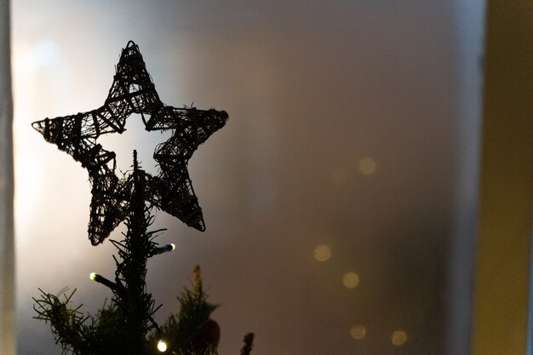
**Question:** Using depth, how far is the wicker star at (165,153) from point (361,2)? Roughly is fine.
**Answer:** 0.32 meters

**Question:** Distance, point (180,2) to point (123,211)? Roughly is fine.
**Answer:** 0.32 meters

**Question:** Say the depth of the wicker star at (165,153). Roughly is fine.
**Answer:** 0.72 meters

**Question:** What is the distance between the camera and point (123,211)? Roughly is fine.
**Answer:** 0.71 meters

